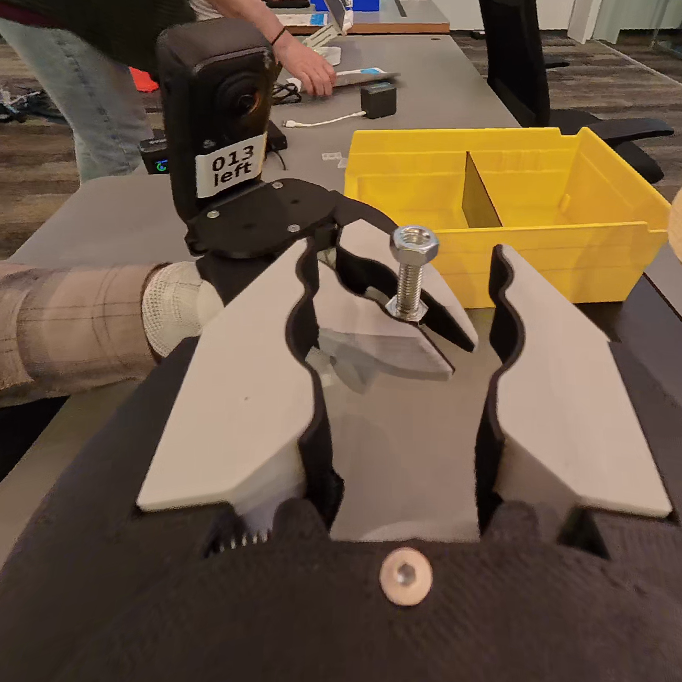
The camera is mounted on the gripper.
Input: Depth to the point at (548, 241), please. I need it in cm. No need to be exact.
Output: 32 cm.
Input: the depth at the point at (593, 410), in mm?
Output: 71 mm.
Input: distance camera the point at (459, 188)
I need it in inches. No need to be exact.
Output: 20 in.
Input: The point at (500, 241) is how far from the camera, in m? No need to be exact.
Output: 0.33 m.
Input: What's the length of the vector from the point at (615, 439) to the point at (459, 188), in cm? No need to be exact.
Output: 49 cm.
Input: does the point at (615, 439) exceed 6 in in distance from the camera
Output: No.
